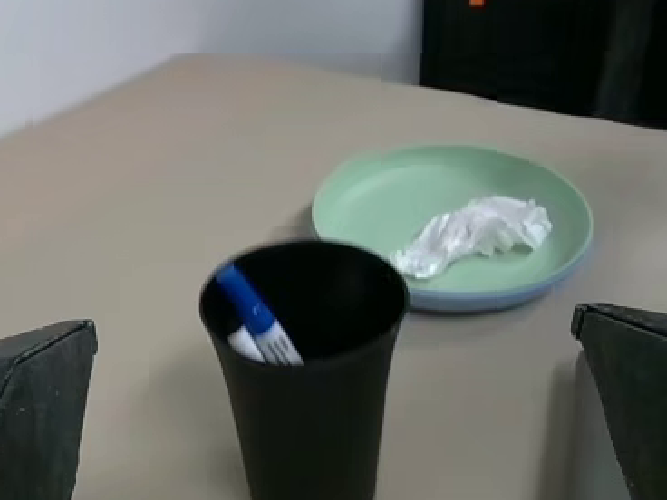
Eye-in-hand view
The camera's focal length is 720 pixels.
Question: what is distance of the spot at x=24, y=127 to the camera
A rough figure will do.
Answer: 70 cm

Question: How far off is the spot at x=593, y=308 from the spot at x=336, y=250? A rough figure will do.
Answer: 20 cm

Question: the depth at the spot at x=62, y=395? A rough figure will do.
Answer: 9 cm

Question: Estimate the camera's range to the spot at x=428, y=207. A rough figure will do.
Answer: 53 cm

